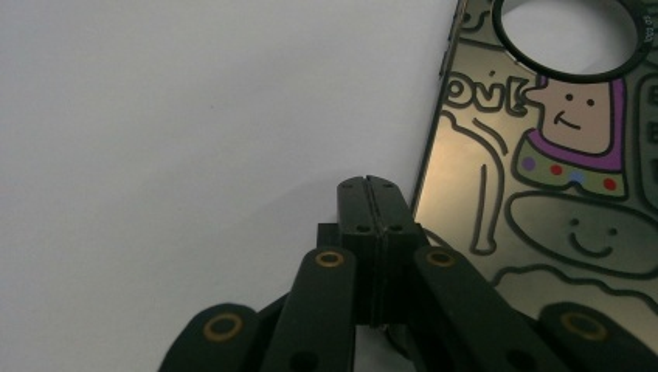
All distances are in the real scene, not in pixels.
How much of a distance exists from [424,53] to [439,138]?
4.6 cm

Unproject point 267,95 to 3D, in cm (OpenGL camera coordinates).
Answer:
(-2.5, 3.6, -13.4)

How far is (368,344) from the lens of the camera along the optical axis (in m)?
0.089

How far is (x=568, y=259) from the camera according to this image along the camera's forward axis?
98 mm

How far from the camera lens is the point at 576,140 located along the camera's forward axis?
0.110 meters

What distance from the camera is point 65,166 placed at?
12.7 cm

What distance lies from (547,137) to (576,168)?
0.043ft

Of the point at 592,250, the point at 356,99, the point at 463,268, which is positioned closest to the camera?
the point at 463,268

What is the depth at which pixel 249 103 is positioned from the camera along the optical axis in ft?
0.436

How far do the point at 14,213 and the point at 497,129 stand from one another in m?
0.173

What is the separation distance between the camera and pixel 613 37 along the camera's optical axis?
5.37 inches

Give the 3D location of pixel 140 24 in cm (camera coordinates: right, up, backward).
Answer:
(-8.5, 7.3, -15.0)

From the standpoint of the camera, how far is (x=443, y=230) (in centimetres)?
10.3

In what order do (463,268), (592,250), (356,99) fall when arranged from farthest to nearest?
(356,99) → (592,250) → (463,268)

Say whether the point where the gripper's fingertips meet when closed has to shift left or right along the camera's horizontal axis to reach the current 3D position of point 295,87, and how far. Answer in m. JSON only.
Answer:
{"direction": "left", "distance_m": 0.023}

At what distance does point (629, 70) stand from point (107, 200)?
192mm

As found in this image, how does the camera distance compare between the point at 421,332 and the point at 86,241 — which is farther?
the point at 86,241

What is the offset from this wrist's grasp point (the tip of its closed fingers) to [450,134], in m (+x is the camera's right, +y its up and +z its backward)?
(0.031, 0.025, 0.000)

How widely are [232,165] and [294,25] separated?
2.71 inches

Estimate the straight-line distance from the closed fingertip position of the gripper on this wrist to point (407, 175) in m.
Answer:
0.022

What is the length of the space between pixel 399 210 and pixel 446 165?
36 millimetres

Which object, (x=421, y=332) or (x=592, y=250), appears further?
(x=592, y=250)

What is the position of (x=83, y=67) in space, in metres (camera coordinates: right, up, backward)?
(-0.105, 0.051, -0.143)

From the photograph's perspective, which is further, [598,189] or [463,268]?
[598,189]

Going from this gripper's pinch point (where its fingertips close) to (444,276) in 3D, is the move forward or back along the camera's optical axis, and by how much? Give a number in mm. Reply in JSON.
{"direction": "back", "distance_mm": 51}

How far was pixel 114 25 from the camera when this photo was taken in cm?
15.0

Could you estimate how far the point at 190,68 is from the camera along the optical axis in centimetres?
14.0
